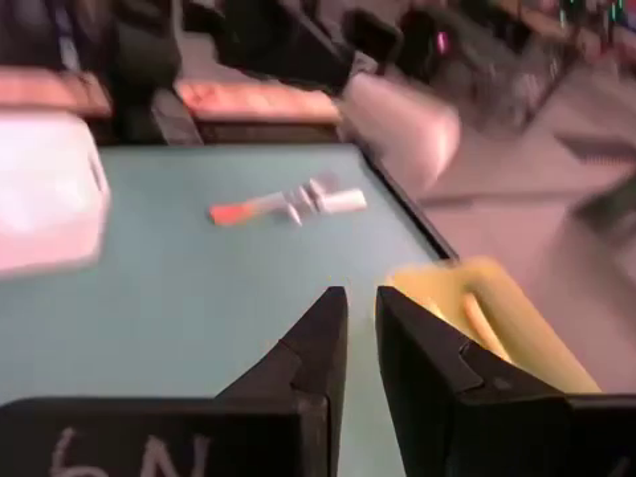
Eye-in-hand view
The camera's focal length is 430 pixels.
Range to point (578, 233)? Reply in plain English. From where the picture was taken, point (578, 233) is about 267.4 cm away.
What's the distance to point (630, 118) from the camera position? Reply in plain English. Point (630, 118) is at a depth of 488.8 cm.
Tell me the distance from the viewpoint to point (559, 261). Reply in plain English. The distance from the camera to point (559, 261) is 237.5 cm.
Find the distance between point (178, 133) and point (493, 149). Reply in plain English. From point (178, 133) to point (493, 149) it is 298.3 cm.
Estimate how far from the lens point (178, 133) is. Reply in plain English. In camera coordinates, point (178, 133) has a depth of 59.5 cm.
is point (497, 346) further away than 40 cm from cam yes
